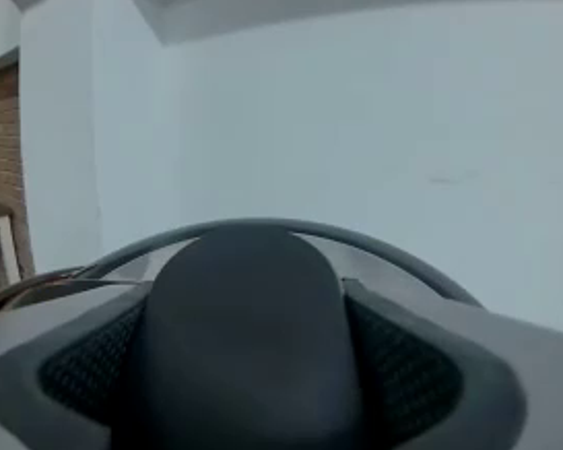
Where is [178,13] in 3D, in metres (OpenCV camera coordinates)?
(-0.225, -0.453, 0.547)

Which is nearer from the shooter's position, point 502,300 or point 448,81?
point 448,81

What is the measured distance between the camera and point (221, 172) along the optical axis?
2.066ft

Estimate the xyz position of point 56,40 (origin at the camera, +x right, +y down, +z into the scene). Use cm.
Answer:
(-49.0, -37.1, 48.7)

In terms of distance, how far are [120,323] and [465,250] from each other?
53.1 cm

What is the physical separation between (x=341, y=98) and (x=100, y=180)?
1.549 ft

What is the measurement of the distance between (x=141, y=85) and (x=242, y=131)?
24.8cm

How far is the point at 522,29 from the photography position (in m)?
0.345

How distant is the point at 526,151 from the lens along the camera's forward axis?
40.7cm

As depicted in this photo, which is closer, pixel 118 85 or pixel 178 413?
pixel 178 413

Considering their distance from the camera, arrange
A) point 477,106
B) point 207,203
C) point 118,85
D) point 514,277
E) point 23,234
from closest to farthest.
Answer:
1. point 477,106
2. point 514,277
3. point 118,85
4. point 207,203
5. point 23,234

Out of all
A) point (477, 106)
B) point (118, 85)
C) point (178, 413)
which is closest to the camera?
point (178, 413)

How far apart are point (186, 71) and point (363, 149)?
1.333 ft

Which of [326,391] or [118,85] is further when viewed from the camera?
[118,85]

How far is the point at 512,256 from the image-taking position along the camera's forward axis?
46.5 cm

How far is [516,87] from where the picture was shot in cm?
38.1

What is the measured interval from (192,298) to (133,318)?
20mm

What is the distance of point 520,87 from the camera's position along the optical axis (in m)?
0.379

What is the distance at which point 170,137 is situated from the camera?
0.658 m

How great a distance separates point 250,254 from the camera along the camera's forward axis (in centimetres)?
11.3

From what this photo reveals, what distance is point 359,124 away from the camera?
0.493m

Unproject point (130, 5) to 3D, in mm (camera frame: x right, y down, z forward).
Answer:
(-315, -442, 489)
